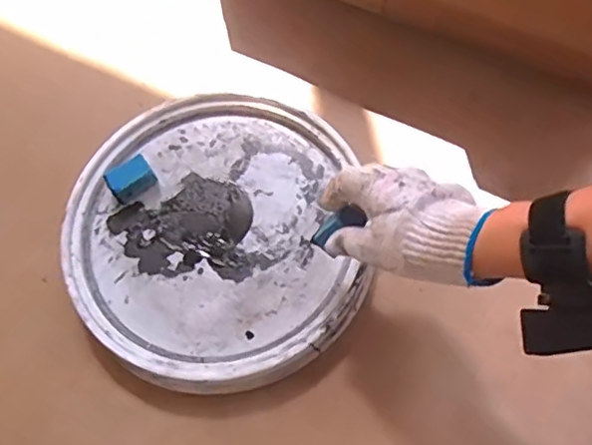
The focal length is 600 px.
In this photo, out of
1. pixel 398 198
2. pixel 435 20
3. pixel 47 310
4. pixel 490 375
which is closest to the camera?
pixel 398 198

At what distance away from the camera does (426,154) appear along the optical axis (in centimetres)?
63.6

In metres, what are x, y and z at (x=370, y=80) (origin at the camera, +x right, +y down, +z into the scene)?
(0.080, -0.153, 0.649)

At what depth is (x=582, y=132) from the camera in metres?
0.615

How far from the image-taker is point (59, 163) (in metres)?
0.683

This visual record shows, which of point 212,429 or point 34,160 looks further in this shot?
point 34,160

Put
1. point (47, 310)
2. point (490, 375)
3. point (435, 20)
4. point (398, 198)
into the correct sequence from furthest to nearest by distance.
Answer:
1. point (435, 20)
2. point (47, 310)
3. point (490, 375)
4. point (398, 198)

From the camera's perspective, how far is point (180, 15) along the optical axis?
76.8 cm

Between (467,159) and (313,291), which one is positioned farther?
(467,159)

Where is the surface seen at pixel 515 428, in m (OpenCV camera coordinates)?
(0.184, 0.172, 0.504)

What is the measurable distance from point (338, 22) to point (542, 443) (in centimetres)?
47.3

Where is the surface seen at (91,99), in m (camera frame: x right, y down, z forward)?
(-0.238, -0.143, 0.699)

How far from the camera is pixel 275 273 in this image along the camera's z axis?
1.840ft

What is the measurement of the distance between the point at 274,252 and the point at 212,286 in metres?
0.066

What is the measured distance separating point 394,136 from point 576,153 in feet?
0.602

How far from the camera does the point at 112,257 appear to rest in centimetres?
57.9

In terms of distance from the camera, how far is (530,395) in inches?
20.23

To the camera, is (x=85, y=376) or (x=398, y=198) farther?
(x=85, y=376)

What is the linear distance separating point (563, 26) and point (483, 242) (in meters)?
0.325

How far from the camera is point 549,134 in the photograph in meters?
0.610

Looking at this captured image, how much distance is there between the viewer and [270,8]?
2.346ft

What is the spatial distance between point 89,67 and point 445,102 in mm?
413

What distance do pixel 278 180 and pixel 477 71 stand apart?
9.60 inches
